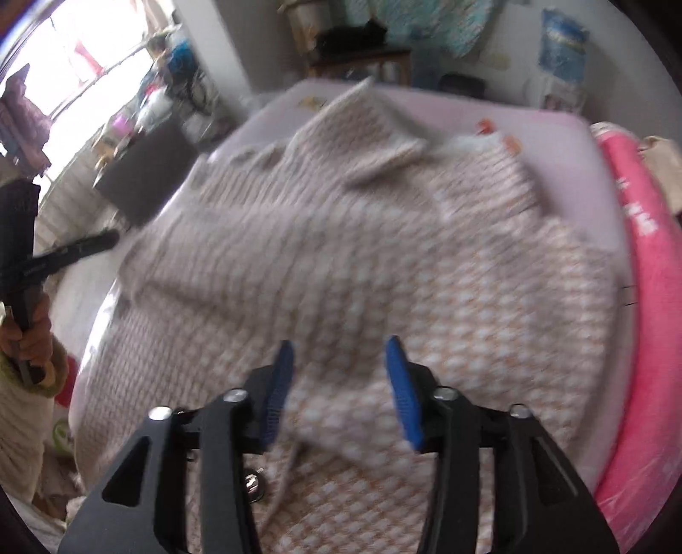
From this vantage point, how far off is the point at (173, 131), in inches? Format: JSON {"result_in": 37.2}
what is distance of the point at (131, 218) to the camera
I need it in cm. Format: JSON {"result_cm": 106.0}
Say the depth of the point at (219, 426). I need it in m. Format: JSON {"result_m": 0.058}
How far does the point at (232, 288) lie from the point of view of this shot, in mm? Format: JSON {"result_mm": 189}
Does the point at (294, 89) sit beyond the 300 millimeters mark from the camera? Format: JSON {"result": true}
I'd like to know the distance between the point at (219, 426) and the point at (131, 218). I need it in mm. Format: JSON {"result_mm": 1529}
